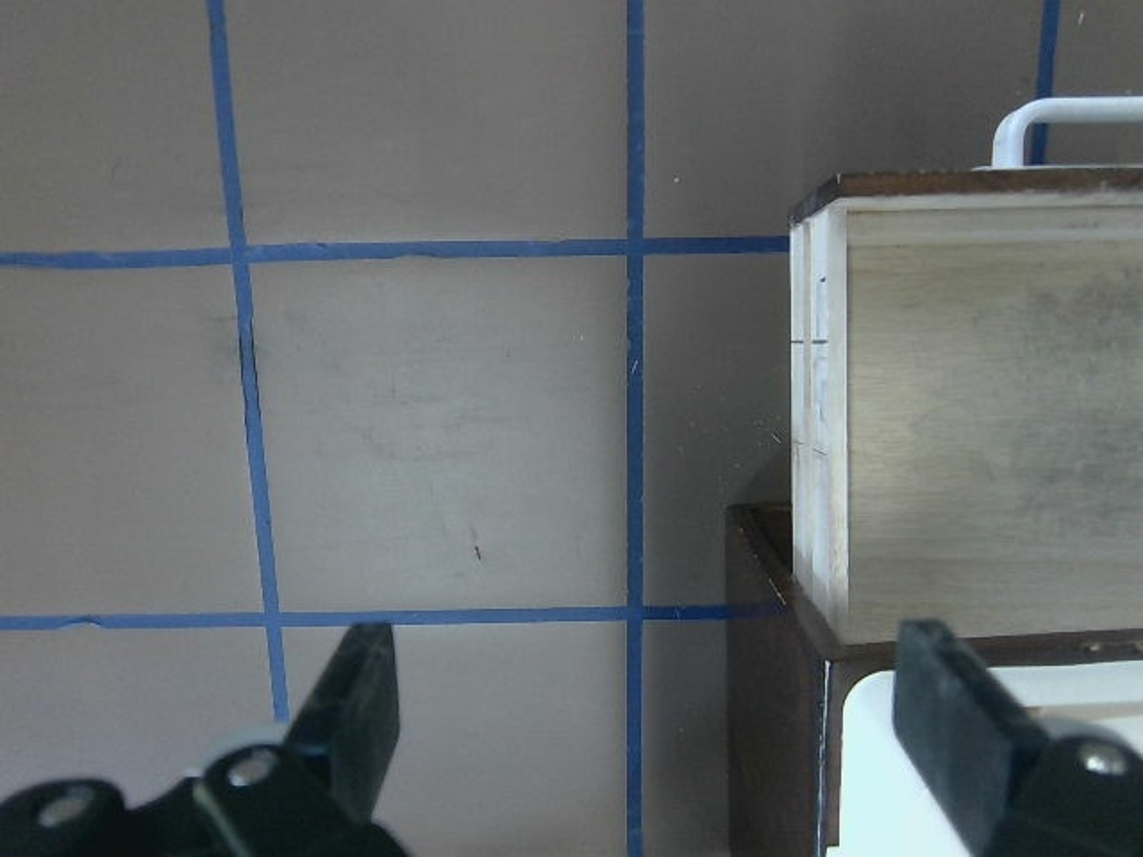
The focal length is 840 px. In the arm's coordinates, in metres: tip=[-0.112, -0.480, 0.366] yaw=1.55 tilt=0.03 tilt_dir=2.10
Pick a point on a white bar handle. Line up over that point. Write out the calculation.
White bar handle: at (1109, 108)
Spot straight below the gripper: (603, 377)
Gap right in the picture ~ 0.215 m
Gap up in the picture ~ 0.132 m
Picture right, in the arm's axes = (cos(yaw), sin(yaw)) = (cos(1.55), sin(1.55)) = (0.021, 1.000)
Picture up, in the arm's axes = (-sin(yaw), cos(yaw)) = (-1.000, 0.021)
Move = gap right * picture right + gap up * picture up = 0.215 * (0.021, 1.000) + 0.132 * (-1.000, 0.021) = (-0.127, 0.218) m
Target = tip + move = (-0.112, -0.480) + (-0.127, 0.218) = (-0.239, -0.262) m
Distance to move = sqrt((-0.127)**2 + 0.218**2) = 0.252 m
Already lined up (within 0.02 m)? 0.252 >= 0.02, so no
